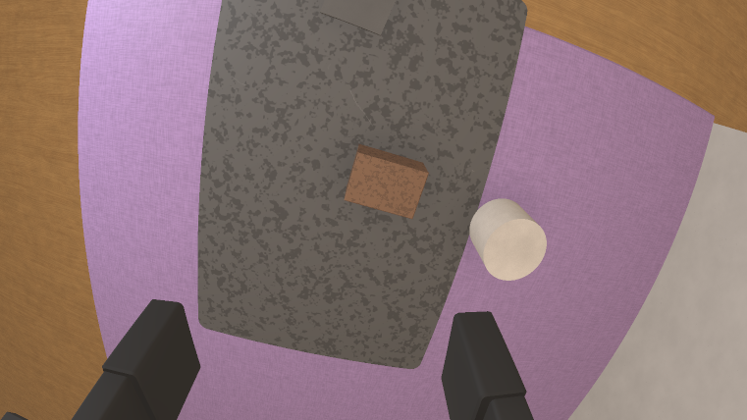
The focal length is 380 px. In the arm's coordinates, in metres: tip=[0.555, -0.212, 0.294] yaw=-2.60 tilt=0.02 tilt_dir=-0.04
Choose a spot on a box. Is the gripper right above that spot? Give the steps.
Box: at (386, 182)
Going straight down, the gripper lands at: (354, 140)
Error right in the picture ≈ 0.027 m
Error up in the picture ≈ -0.028 m
Picture right, in the arm's axes = (cos(yaw), sin(yaw)) = (cos(-2.60), sin(-2.60)) = (-0.857, -0.516)
Picture up, in the arm's axes = (-sin(yaw), cos(yaw)) = (0.516, -0.857)
Move = error right * picture right + error up * picture up = 0.027 * (-0.857, -0.516) + (-0.028) * (0.516, -0.857) = (-0.038, 0.010) m
New position = tip + move = (0.555, -0.212) + (-0.038, 0.010) = (0.517, -0.202) m
Distance to move = sqrt((-0.038)^2 + 0.010^2) = 0.039 m
Lined up (within 0.02 m)? 0.039 >= 0.02, so no
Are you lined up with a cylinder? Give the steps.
Cylinder: at (507, 239)
Going straight down, the gripper lands at: (354, 140)
Error right in the picture ≈ 0.136 m
Error up in the picture ≈ -0.073 m
Picture right, in the arm's axes = (cos(yaw), sin(yaw)) = (cos(-2.60), sin(-2.60)) = (-0.857, -0.516)
Picture up, in the arm's axes = (-sin(yaw), cos(yaw)) = (0.516, -0.857)
Move = error right * picture right + error up * picture up = 0.136 * (-0.857, -0.516) + (-0.073) * (0.516, -0.857) = (-0.154, -0.008) m
New position = tip + move = (0.555, -0.212) + (-0.154, -0.008) = (0.401, -0.220) m
Distance to move = sqrt((-0.154)^2 + (-0.008)^2) = 0.154 m
Lined up (within 0.02 m)? 0.154 >= 0.02, so no
